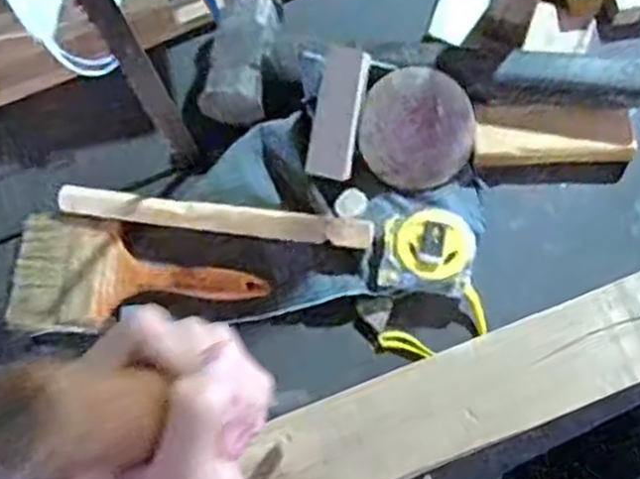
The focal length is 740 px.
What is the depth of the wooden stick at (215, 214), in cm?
56.3
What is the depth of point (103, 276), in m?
0.550
